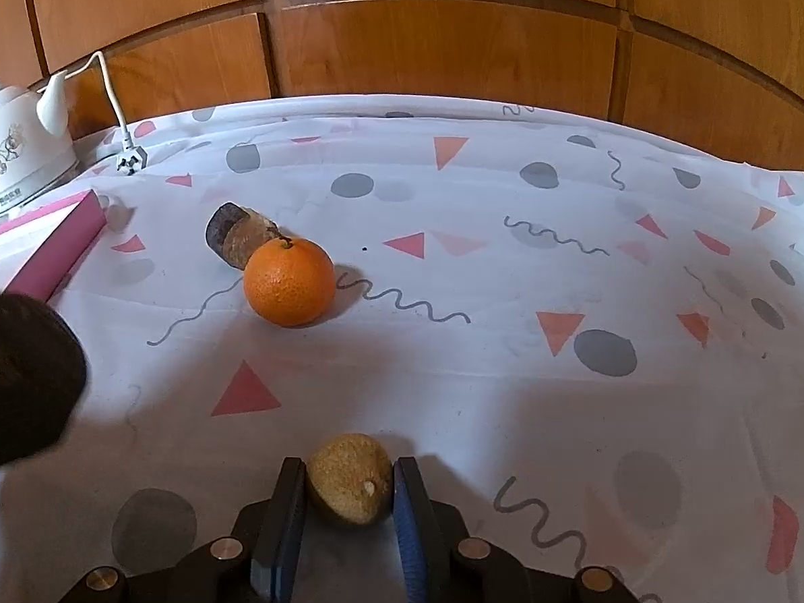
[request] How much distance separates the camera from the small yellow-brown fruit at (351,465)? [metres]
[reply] About 0.112 metres from the camera.
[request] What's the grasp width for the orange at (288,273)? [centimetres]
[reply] Best guess: 3.9 centimetres.
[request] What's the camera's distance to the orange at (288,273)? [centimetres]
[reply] Roughly 16.6 centimetres.
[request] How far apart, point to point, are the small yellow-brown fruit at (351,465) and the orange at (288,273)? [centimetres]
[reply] I'd say 8.7 centimetres.
